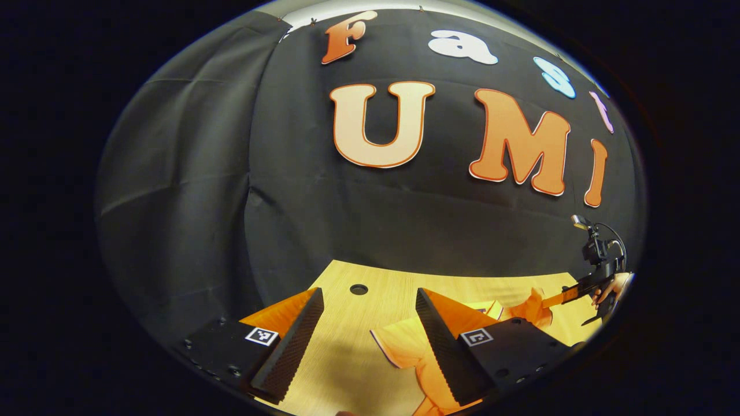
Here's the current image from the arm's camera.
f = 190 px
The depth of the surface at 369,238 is 635 millimetres.
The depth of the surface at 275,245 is 601 millimetres.
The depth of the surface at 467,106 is 385 millimetres.
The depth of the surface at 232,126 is 406 millimetres.
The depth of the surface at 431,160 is 486 millimetres.
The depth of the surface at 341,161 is 564 millimetres.
